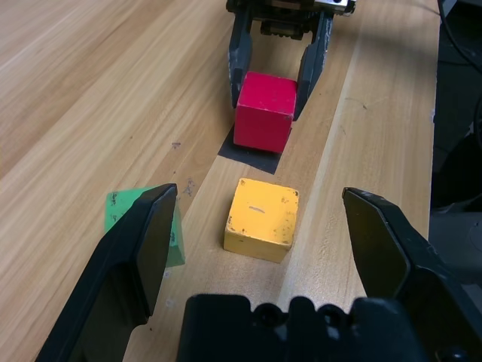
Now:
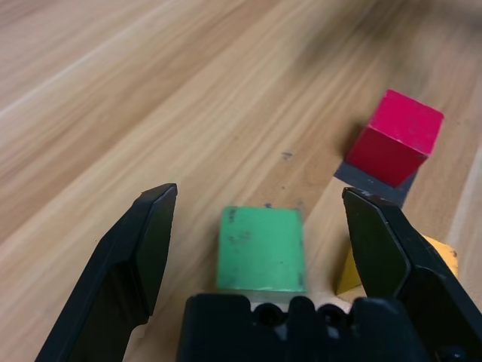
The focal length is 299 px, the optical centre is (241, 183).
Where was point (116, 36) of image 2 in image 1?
[5, 64]
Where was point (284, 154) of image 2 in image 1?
[173, 144]
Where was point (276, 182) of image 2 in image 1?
[168, 168]
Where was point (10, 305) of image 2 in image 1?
out of view
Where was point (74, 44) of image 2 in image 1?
out of view
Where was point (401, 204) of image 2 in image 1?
[275, 166]
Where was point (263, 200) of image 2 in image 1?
hidden
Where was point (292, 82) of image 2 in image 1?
[178, 82]
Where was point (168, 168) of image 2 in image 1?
[70, 175]
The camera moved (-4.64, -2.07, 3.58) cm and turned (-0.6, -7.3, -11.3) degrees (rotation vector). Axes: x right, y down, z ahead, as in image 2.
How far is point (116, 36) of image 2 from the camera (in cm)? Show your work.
In image 1: (5, 64)
Lens distortion: small
Without the rotation = (5, 64) rotated by (0.6, 7.3, 11.3) degrees = (85, 33)
Parallax in x = 85 − 116 = -31 px
Pixels from centre = 85 − 241 = -156 px
Depth = (focal length × move right − pixels from centre × move ahead) ÷ parallax = (299 × (-4.64) − (-156) × 3.58) ÷ (-31) = (-1387.36 − (-558.48)) ÷ (-31) = -828.88 ÷ (-31) = 26.7 cm
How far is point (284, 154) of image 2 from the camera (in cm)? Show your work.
In image 1: (173, 144)
Lens distortion: small
Without the rotation = (173, 144) rotated by (0.6, 7.3, 11.3) degrees = (221, 133)
Parallax in x = 221 − 284 = -63 px
Pixels from centre = 221 − 241 = -20 px
Depth = (focal length × move right − pixels from centre × move ahead) ÷ parallax = (299 × (-4.64) − (-20) × 3.58) ÷ (-63) = (-1387.36 − (-71.6)) ÷ (-63) = -1315.76 ÷ (-63) = 20.9 cm
